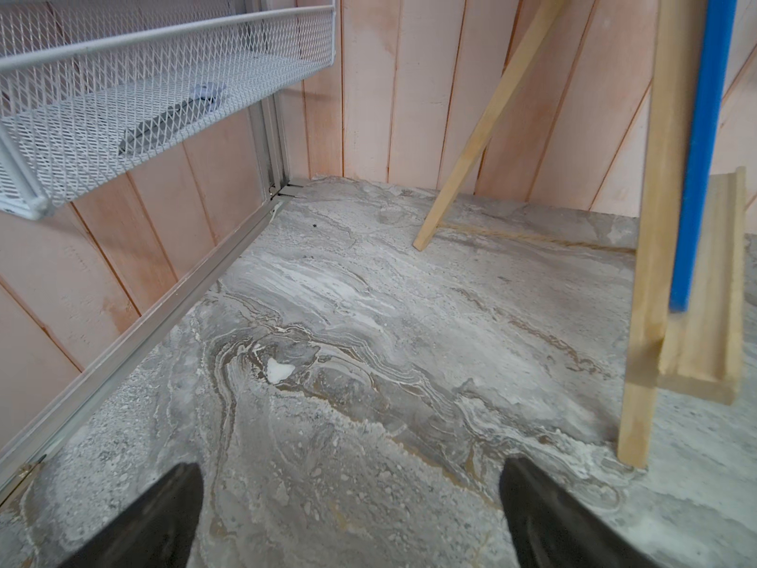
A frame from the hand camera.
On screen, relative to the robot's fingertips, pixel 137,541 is lower.
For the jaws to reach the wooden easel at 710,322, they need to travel 16 centimetres to the right, 1 centimetre up and 6 centimetres forward.
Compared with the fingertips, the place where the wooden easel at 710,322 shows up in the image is higher.
